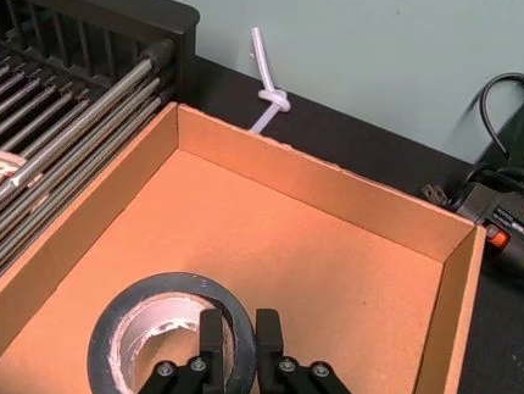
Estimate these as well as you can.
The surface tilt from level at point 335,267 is 0 deg.
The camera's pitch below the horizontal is 50 deg.
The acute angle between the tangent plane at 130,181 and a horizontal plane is 90 deg.
